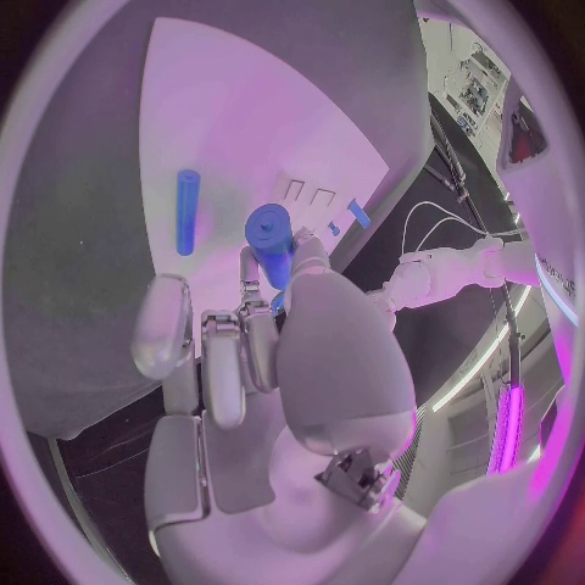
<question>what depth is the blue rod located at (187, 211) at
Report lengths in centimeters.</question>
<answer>It's 8.6 cm away.</answer>
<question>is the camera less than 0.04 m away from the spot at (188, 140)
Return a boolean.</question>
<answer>False</answer>
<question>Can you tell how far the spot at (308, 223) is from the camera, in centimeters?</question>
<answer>19.3 cm or so.</answer>
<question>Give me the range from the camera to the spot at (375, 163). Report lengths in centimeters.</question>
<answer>Around 22.4 cm.</answer>
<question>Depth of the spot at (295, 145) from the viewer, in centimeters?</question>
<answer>Depth: 11.9 cm.</answer>
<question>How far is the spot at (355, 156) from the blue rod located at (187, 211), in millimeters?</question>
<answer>The distance is about 204 mm.</answer>
